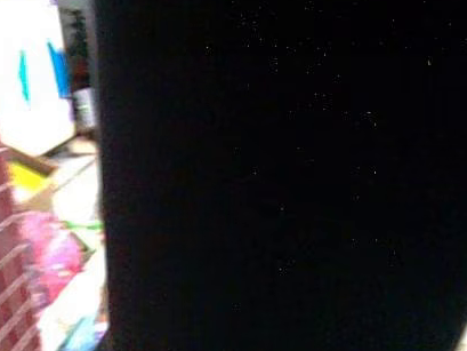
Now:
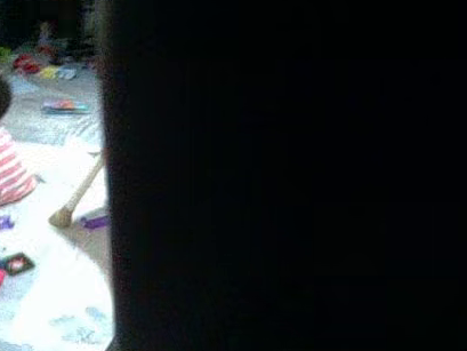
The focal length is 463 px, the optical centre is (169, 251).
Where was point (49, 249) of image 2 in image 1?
out of view
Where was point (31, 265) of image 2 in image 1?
out of view
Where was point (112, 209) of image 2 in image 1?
on the gripper
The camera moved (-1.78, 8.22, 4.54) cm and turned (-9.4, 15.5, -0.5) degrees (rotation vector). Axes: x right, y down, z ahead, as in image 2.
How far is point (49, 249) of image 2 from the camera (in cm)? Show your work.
Match in image 1: out of view, so can't triangulate
Estimated depth ≈ 134.2 cm
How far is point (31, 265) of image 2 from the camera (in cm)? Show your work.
Match in image 1: out of view, so can't triangulate
Estimated depth ≈ 127.2 cm
